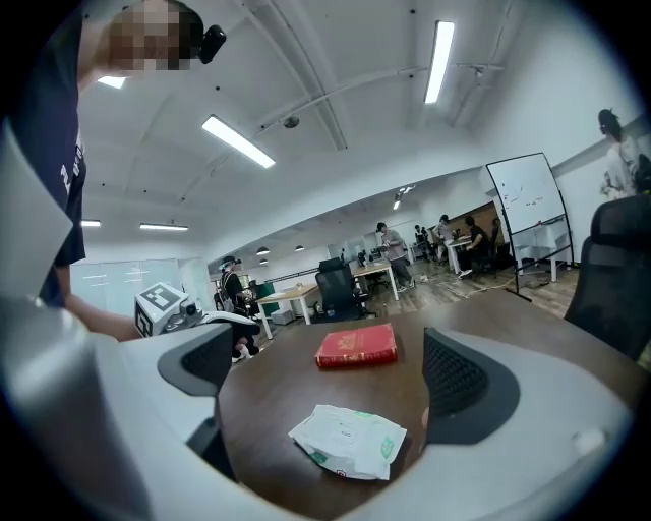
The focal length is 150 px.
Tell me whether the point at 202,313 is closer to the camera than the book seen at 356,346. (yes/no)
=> Yes
